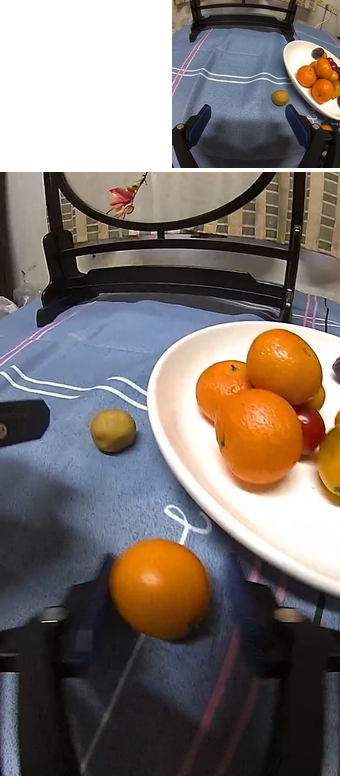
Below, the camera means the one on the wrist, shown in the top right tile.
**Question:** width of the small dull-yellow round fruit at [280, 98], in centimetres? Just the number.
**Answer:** 3

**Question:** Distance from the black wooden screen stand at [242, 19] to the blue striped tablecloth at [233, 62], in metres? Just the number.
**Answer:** 0.19

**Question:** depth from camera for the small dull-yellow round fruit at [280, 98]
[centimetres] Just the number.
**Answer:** 15

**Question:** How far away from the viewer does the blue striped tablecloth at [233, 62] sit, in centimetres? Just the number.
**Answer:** 23

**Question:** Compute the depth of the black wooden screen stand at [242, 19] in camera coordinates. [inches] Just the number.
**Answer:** 12

